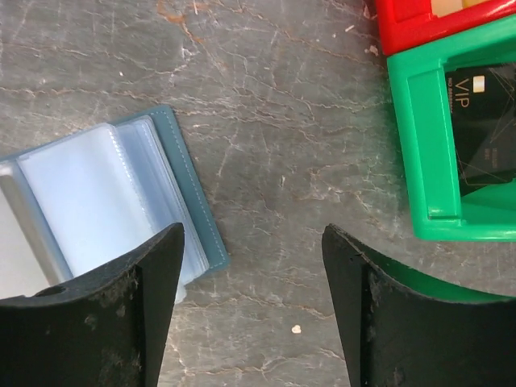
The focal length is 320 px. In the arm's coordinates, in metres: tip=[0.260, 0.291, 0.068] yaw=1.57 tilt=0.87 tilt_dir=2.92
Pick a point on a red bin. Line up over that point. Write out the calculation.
Red bin: at (409, 23)
Where the gripper would land: (230, 218)
Gap right in the image ≈ 0.098 m
Gap up in the image ≈ 0.114 m
Image right, in the arm's axes = (cos(yaw), sin(yaw)) = (cos(1.57), sin(1.57)) = (0.001, 1.000)
Image up, in the arm's axes = (-sin(yaw), cos(yaw)) = (-1.000, 0.001)
Move = gap right × image right + gap up × image up = 0.098 × (0.001, 1.000) + 0.114 × (-1.000, 0.001) = (-0.114, 0.098) m
Target = tip + move = (0.260, 0.291) + (-0.114, 0.098) = (0.146, 0.389) m
Length of the move = √((-0.114)² + 0.098²) = 0.150 m
Lined up before the move (within 0.02 m)? 0.150 ≥ 0.02, so no
